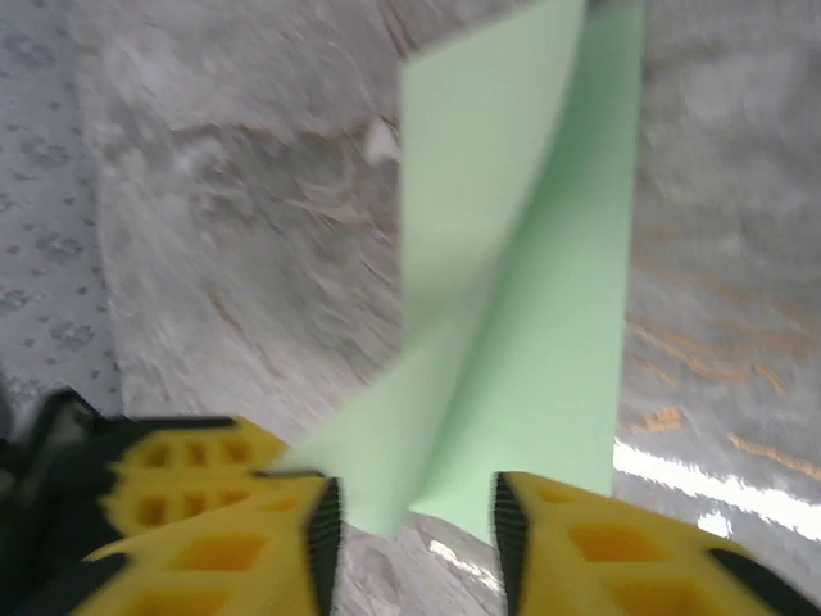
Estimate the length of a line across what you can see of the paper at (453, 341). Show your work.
Actual span ~ 19.5 cm
Opposite edges: (439, 516), (478, 32)
Span in the image = sqrt((478 - 439)**2 + (516 - 32)**2) = 486 px
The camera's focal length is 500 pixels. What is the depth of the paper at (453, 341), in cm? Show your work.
Depth = focal length * actual span / span in the image = 500 * 19.5 / 486 = 20.1 cm
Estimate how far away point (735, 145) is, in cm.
12.2
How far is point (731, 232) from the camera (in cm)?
12.6
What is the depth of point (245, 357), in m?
0.348
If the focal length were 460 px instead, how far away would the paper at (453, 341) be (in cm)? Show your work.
Depth = focal length * actual span / span in the image = 460 * 19.5 / 486 = 18.5 cm
